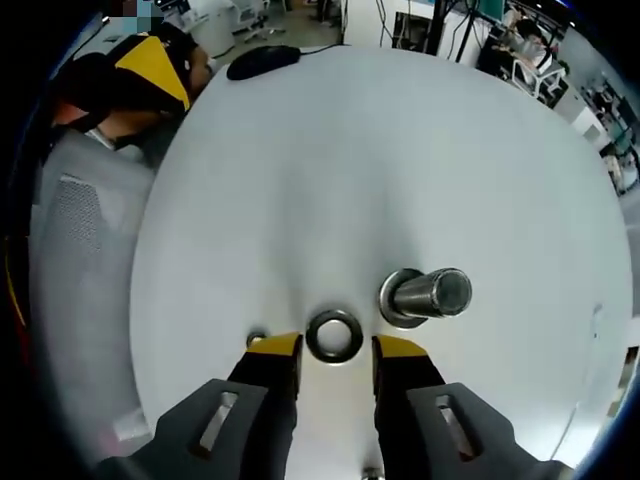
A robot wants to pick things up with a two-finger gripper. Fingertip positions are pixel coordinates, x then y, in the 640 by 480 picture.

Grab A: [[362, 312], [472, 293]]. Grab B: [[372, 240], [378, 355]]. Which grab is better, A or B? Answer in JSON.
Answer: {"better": "A", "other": "slips"}

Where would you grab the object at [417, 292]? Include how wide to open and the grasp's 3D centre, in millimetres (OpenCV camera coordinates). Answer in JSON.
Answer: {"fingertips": [[359, 303], [474, 288]], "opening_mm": 62, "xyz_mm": [46, 25, 92]}

